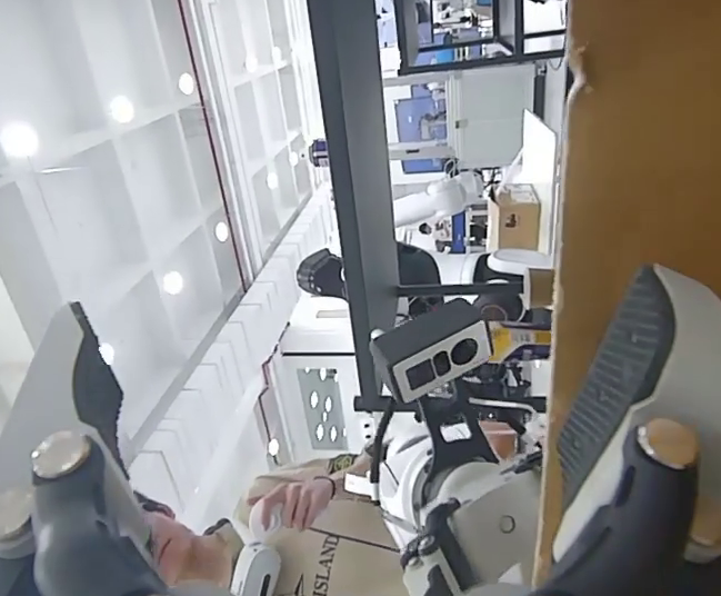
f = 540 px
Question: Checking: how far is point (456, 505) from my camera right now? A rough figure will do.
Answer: 273 mm

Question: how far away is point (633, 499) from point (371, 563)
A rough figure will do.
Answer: 1000 mm

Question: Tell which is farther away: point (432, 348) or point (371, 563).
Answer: point (371, 563)

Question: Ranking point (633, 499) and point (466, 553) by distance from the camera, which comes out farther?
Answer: point (466, 553)

